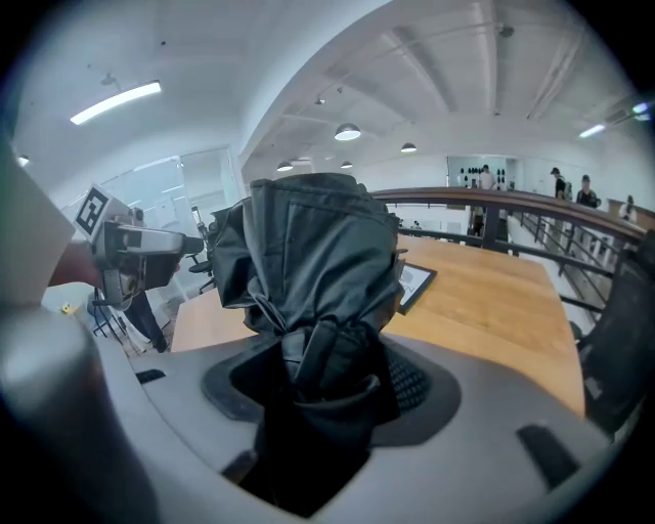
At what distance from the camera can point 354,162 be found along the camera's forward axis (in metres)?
5.900

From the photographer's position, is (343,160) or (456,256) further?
(343,160)

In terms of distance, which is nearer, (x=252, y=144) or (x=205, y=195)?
(x=252, y=144)

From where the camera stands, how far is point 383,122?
151.01 inches

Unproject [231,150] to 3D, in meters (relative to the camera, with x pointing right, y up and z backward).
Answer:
(-1.817, 2.024, -2.247)

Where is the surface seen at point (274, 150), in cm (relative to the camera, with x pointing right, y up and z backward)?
(-174.4, 347.2, -419.8)

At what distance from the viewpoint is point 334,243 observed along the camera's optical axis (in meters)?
0.083

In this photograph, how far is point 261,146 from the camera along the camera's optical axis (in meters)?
3.887

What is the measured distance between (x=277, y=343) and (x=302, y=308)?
0.026 m

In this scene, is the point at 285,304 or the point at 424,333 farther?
the point at 424,333

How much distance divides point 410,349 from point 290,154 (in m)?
5.897

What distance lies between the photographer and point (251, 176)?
410.7cm

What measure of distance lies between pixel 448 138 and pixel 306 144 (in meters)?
4.762

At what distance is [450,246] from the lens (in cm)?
54.8

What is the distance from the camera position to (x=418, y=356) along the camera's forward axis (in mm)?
66

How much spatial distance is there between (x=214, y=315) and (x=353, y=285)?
483 mm

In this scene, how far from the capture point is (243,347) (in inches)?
2.77

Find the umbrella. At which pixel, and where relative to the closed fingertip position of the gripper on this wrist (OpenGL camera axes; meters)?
(313, 275), offset (-0.001, 0.045, 0.027)
